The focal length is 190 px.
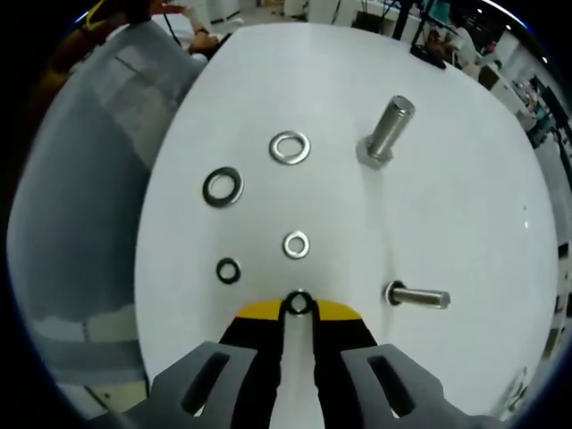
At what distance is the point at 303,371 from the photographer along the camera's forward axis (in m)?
0.106

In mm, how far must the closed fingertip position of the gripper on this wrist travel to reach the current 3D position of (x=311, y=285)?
17

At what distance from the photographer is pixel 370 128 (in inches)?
6.49

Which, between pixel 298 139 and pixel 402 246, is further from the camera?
pixel 298 139

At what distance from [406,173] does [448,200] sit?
0.057 m

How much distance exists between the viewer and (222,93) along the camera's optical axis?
185 mm

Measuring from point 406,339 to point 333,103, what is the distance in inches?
9.31

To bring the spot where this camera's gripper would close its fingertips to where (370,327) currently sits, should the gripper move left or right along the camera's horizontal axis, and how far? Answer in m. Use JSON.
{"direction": "right", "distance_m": 0.053}

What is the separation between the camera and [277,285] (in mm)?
126

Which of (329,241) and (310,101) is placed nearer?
(329,241)

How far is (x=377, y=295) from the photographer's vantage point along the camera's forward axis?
0.122 meters

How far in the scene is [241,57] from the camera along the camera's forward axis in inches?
8.44

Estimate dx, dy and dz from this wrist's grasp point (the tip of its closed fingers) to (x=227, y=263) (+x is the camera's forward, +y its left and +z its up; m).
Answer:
(0.005, 0.052, 0.028)

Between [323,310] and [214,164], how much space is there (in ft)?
0.470

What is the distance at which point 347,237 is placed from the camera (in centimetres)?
13.5

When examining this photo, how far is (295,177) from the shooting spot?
14.9 cm

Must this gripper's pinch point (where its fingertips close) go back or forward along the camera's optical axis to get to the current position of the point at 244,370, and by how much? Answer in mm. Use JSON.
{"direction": "back", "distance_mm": 79}

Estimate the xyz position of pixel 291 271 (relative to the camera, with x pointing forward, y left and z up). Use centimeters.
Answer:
(12.9, 0.1, -3.8)

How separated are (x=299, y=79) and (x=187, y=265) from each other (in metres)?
0.234

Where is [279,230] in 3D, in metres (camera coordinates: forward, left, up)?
(0.137, 0.010, -0.009)

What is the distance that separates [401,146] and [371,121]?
40 millimetres

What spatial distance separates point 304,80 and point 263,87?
51mm

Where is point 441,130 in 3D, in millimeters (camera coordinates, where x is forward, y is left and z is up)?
(170, -194, 113)

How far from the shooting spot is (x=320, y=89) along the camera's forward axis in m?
0.182
